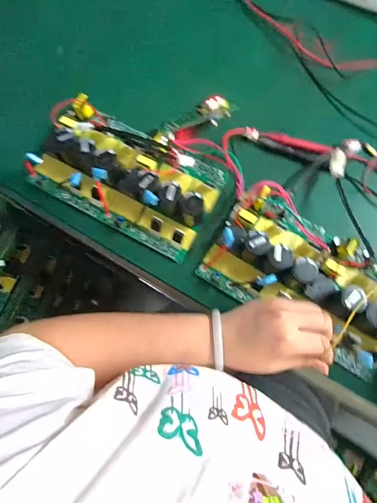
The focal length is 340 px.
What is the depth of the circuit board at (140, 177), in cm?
44.6
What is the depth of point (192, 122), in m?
0.451
